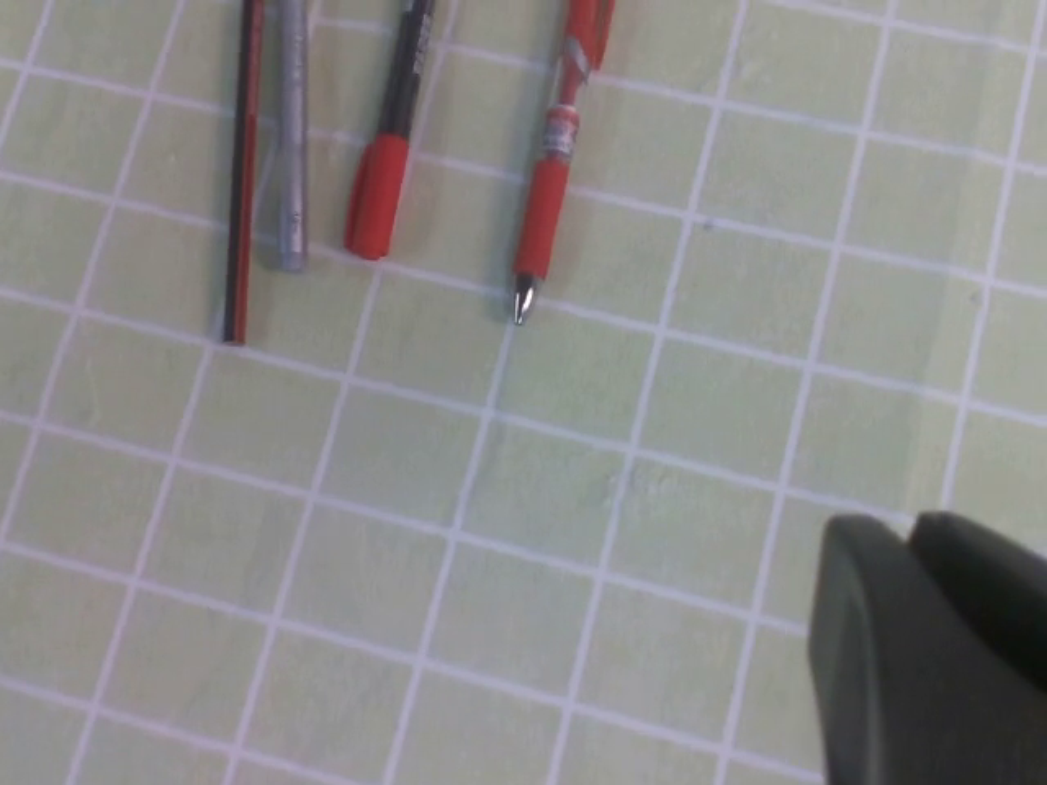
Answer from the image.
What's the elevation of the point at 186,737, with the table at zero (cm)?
0.0 centimetres.
